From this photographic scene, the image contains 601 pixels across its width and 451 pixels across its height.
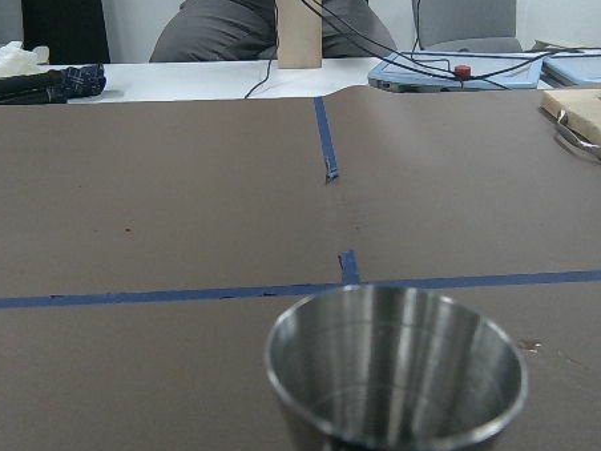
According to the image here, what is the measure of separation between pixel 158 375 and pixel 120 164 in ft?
0.94

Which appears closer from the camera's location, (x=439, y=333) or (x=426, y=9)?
(x=439, y=333)

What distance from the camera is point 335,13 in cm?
149.4

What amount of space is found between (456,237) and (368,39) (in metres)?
1.12

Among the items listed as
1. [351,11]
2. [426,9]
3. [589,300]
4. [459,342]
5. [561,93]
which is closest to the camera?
[459,342]

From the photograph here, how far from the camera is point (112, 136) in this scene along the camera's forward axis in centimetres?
60.2

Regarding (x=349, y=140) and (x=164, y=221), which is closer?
(x=164, y=221)

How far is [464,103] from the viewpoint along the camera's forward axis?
669 mm

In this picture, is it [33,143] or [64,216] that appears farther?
[33,143]

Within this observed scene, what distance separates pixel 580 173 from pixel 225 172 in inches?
11.33

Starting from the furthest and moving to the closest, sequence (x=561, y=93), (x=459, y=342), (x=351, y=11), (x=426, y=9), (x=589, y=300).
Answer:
(x=426, y=9)
(x=351, y=11)
(x=561, y=93)
(x=589, y=300)
(x=459, y=342)

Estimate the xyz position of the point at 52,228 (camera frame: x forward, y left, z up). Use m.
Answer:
(0.432, 0.170, -0.001)

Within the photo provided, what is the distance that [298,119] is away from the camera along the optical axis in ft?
2.09

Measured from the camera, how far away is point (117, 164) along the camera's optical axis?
0.54 meters

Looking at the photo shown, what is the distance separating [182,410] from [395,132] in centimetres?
38.6

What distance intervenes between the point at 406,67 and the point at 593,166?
62.2cm

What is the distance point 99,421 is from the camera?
27.0cm

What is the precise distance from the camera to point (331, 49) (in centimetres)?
146.3

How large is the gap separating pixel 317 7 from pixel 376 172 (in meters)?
0.84

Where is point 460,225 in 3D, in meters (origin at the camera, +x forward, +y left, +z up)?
(0.415, -0.108, 0.000)

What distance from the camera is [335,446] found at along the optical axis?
0.11m

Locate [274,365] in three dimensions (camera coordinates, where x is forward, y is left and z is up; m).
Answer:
(0.129, 0.005, -0.029)

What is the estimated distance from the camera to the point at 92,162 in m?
0.54
